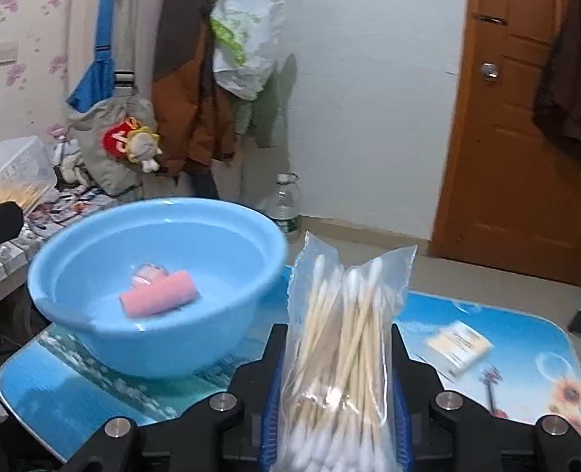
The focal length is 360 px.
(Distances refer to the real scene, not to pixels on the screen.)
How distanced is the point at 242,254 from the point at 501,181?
137.4cm

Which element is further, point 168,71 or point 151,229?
point 168,71

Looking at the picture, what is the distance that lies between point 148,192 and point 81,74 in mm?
492

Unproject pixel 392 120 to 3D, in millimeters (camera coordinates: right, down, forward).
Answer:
(433, -502, 1436)

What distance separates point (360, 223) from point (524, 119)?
91.5 centimetres

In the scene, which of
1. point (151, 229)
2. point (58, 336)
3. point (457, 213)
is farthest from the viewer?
point (457, 213)

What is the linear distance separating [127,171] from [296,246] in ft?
2.88

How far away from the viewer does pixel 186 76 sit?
3.174ft

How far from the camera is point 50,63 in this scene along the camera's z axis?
100.7 cm

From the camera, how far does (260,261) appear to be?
1.176 ft

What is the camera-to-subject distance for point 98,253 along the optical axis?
37.7 cm

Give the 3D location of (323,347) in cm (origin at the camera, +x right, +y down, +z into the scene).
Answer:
(1.0, 3.4, 10.5)

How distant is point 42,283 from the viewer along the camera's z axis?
0.26 meters

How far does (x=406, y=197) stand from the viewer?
155.7cm

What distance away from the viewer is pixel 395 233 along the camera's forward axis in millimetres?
1644

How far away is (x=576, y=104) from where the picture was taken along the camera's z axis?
3.012 ft

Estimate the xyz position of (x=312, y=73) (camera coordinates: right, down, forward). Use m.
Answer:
(0.084, -0.726, 1.474)

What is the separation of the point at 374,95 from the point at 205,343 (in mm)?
1405

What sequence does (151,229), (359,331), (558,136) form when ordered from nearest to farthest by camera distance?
(359,331), (151,229), (558,136)

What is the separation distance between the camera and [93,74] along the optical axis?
0.93 metres

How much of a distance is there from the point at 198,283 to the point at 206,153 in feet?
2.73

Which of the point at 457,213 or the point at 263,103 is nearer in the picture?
the point at 263,103

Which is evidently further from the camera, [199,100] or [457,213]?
[457,213]
